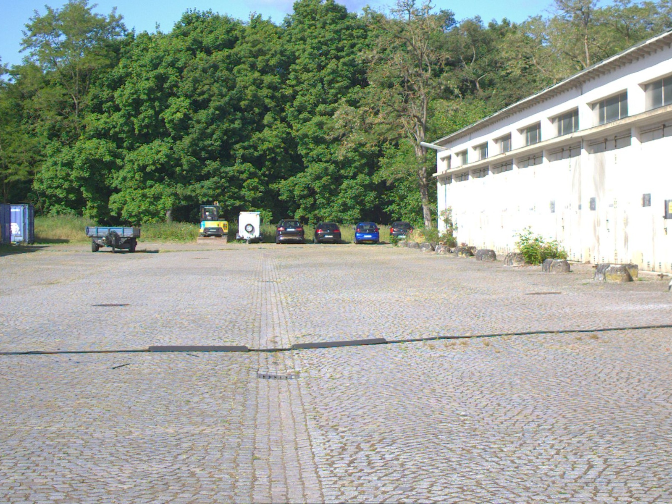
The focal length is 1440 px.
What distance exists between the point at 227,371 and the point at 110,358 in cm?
178

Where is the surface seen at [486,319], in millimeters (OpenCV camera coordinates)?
(2186, 977, 20907)

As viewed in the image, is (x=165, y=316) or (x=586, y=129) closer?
(x=165, y=316)

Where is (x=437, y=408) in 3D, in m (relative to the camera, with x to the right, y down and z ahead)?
(0.83, 1.28, 11.89)

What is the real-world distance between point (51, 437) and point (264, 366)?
5.77 meters

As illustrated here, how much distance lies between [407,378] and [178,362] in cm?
298

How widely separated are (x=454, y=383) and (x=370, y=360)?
2.48 meters

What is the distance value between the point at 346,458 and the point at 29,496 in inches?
89.9

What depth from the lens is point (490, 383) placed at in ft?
43.8

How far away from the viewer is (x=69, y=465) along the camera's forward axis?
9102 millimetres

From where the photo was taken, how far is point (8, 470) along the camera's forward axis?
29.1ft

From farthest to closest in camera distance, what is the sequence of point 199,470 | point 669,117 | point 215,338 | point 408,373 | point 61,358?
point 669,117 → point 215,338 → point 61,358 → point 408,373 → point 199,470

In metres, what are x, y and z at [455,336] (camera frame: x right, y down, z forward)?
(1.53, 1.08, 18.42)

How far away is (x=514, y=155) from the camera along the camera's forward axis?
58.4 metres

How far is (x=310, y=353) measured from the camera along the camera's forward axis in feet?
56.3

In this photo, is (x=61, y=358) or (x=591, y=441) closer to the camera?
(x=591, y=441)

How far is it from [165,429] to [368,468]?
2391 mm

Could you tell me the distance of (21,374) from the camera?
1466cm

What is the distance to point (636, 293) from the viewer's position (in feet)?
83.7

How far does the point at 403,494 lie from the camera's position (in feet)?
26.8

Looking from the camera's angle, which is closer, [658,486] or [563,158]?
[658,486]

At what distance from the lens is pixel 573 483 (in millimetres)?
8271

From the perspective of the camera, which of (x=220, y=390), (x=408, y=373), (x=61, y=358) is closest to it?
(x=220, y=390)
